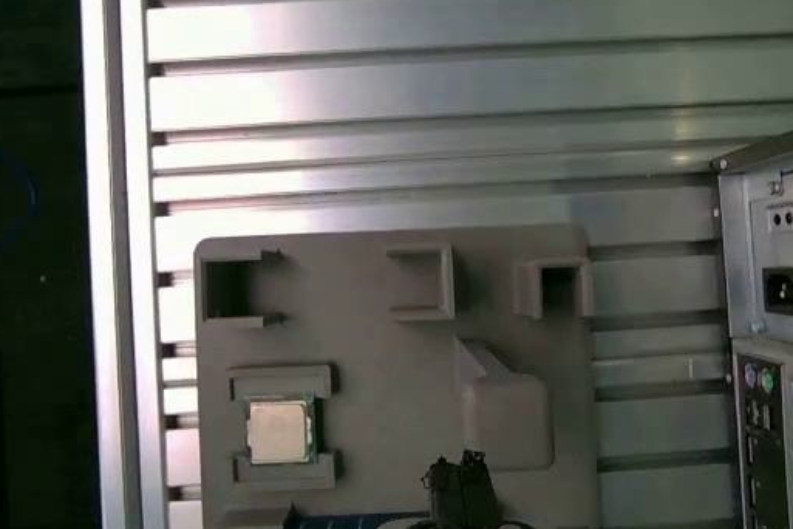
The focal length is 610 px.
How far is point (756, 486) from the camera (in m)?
0.320
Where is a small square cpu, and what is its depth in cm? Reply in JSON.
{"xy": [280, 426], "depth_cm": 32.2}
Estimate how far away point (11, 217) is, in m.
1.202
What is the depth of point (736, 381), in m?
0.335
